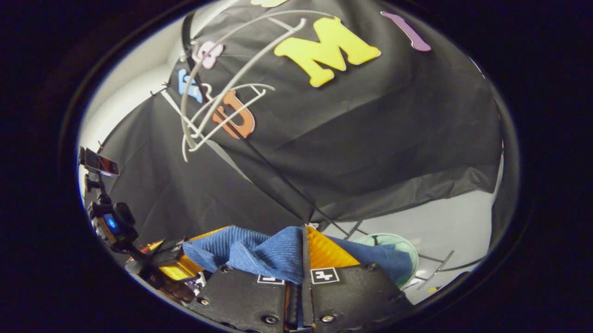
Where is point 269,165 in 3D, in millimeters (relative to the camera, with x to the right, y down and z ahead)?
(-131, -27, 696)

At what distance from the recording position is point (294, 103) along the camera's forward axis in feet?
1.957

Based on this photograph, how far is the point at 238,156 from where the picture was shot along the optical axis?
3.264 feet

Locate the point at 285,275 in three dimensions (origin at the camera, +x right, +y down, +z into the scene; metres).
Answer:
(-0.007, 0.071, 0.067)

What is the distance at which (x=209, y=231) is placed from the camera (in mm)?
901

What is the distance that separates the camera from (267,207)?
1056 mm

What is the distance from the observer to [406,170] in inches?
26.30

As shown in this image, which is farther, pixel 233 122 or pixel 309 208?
pixel 309 208

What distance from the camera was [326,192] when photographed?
0.960 meters

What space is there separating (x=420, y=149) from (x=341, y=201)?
65.5 centimetres

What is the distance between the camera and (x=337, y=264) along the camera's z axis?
81mm

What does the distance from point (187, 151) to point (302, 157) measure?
68.5cm

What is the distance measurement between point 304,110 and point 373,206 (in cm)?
85.7

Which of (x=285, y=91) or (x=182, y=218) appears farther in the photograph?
(x=182, y=218)

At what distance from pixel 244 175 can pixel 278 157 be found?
40.8 cm

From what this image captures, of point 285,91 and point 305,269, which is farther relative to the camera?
point 285,91

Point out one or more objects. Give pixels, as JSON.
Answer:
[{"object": "green hamper", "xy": [394, 240]}]

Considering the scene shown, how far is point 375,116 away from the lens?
0.524 metres
